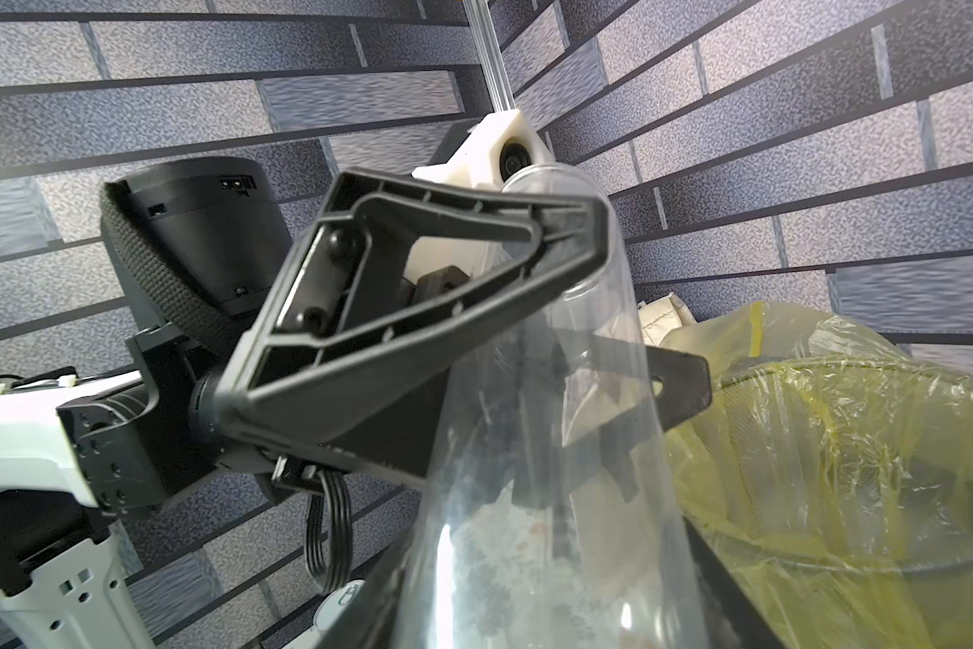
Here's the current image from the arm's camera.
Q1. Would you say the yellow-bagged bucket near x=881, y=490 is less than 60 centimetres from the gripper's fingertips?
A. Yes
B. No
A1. A. Yes

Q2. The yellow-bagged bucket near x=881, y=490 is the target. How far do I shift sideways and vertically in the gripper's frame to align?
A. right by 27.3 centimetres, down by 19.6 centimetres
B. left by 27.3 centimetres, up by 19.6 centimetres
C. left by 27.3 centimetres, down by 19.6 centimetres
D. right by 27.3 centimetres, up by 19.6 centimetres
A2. A. right by 27.3 centimetres, down by 19.6 centimetres

